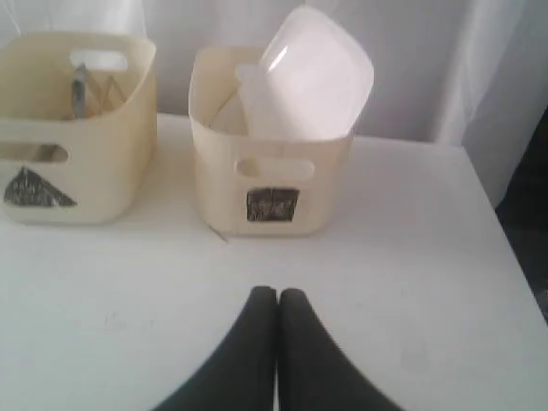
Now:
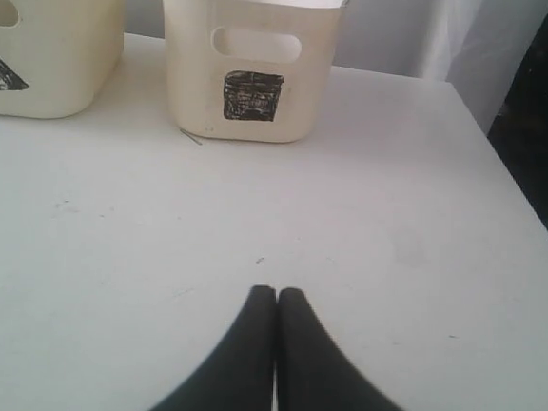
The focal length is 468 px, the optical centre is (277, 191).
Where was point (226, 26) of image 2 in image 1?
[247, 157]
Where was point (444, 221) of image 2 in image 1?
[451, 321]
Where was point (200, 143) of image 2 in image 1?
[226, 240]
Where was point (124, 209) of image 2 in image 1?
[162, 323]
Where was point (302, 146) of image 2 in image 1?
[320, 238]
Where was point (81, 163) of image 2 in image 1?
[124, 271]
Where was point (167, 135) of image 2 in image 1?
[198, 233]
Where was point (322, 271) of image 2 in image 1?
hidden
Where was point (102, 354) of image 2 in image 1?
out of view
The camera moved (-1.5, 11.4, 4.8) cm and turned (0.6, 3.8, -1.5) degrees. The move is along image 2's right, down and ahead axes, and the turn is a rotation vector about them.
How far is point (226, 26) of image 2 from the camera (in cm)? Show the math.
Same point in image 1: (247, 157)
Lens distortion: small
Without the rotation = (247, 157) rotated by (-0.6, -3.8, 1.5) degrees = (217, 161)
Parallax in y = 161 - 26 = 135 px
Pixels from centre = 161 - 191 = -30 px
Depth = (focal length * move down - pixels from centre * move ahead) / parallax = (468 * 11.4 - (-30) * 4.8) / 135 = (5335.2 - (-144)) / 135 = 5479.2 / 135 = 40.6 cm
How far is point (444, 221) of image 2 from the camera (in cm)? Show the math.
Same point in image 1: (451, 321)
Lens distortion: small
Without the rotation = (451, 321) rotated by (-0.6, -3.8, 1.5) degrees = (414, 327)
Parallax in y = 327 - 221 = 106 px
Pixels from centre = 327 - 191 = 136 px
Depth = (focal length * move down - pixels from centre * move ahead) / parallax = (468 * 11.4 - 136 * 4.8) / 106 = (5335.2 - 652.8) / 106 = 4682.4 / 106 = 44.2 cm
